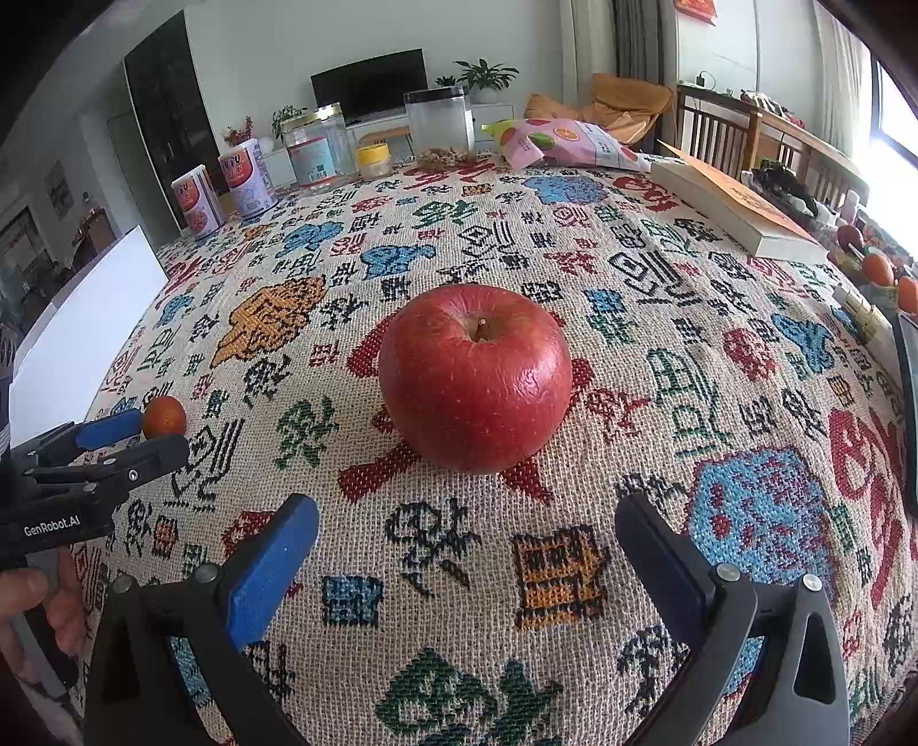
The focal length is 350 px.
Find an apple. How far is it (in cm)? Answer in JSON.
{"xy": [475, 376], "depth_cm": 10.2}
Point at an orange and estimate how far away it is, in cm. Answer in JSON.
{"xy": [164, 416], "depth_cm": 14.8}
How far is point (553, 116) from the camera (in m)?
1.433
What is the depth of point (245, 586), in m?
0.060
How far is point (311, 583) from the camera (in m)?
0.111
